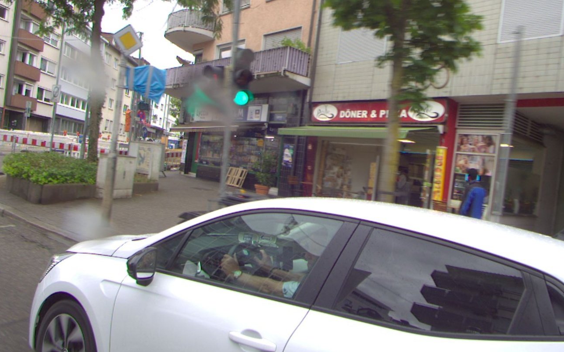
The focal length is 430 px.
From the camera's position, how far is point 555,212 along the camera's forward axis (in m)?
13.8

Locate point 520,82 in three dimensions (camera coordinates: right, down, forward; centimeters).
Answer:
(219, -82, 384)

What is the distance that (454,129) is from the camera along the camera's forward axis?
12.0 m

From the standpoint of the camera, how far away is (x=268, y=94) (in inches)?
709

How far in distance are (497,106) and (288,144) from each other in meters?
7.82

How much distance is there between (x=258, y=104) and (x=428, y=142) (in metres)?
7.18

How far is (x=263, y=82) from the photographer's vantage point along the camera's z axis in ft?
53.3

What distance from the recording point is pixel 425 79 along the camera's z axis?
15.7 feet

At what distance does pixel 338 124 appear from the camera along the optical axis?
1522cm

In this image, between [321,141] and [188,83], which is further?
[188,83]

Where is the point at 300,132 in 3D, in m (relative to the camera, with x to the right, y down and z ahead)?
(0.61, -1.36, 13.90)

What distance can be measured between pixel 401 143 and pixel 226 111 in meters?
2.75

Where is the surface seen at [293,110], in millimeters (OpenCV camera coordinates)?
(446, -2432, 16581)

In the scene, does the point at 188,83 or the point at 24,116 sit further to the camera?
the point at 24,116

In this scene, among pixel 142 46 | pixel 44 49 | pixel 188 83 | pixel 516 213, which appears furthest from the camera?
pixel 44 49

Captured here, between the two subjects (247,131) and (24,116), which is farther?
(24,116)

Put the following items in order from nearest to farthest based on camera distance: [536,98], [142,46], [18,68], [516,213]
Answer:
[142,46], [536,98], [516,213], [18,68]

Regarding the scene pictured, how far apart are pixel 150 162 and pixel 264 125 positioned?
18.5 feet

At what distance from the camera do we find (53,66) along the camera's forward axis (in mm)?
47940

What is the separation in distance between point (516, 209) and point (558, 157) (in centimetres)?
335

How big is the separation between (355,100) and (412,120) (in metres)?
2.29

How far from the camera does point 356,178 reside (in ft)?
44.0

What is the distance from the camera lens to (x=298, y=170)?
1626 cm
